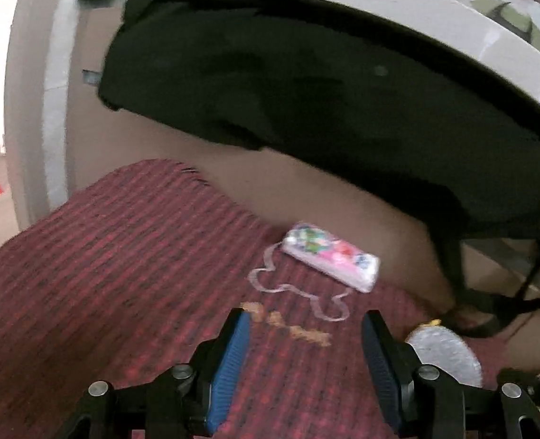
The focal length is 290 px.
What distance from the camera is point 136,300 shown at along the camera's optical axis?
0.771 feet

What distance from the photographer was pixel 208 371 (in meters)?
0.074

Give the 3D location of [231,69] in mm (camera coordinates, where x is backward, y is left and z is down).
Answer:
(-305, 48, -174)

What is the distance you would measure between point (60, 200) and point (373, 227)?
71.4 cm

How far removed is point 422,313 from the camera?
0.313 metres

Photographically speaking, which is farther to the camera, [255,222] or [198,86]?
[255,222]

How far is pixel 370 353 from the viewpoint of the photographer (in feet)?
0.306

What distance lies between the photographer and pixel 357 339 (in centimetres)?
26.0

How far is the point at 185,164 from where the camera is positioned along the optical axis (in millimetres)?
414

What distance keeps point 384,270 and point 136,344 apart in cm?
29.7

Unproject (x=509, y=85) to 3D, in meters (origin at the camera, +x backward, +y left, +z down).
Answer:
(-0.193, -0.231, -0.141)

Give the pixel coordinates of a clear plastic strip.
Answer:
[298, 291]

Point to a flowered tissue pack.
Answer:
(331, 261)

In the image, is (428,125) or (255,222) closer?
(428,125)

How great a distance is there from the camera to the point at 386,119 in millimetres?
258

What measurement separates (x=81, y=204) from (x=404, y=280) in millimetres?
420

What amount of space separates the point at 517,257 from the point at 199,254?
1.248 feet

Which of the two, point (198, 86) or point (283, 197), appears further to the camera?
point (283, 197)

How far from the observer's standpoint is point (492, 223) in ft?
0.800
